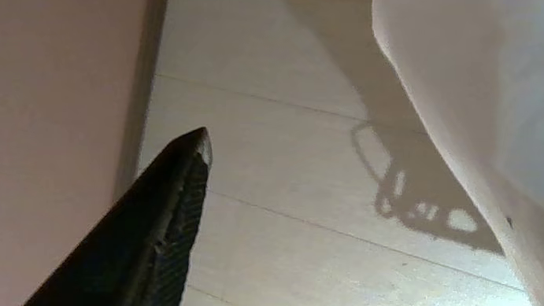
The depth of the spot at pixel (433,251) is 79.0 cm.
Of the two, the spot at pixel (271,233) and the spot at pixel (406,142), the farther is the spot at pixel (271,233).
In the real scene, the spot at pixel (271,233) and the spot at pixel (386,189) are separated by 24.4 cm, point to point.
From where the picture was taken, the spot at pixel (222,276) is about 102.4 cm away.
Between the spot at pixel (386,189) and the spot at pixel (134,60), the greater distance from the camera belongs to the spot at pixel (134,60).
Looking through the camera, the spot at pixel (338,180) is about 88.4 cm away.
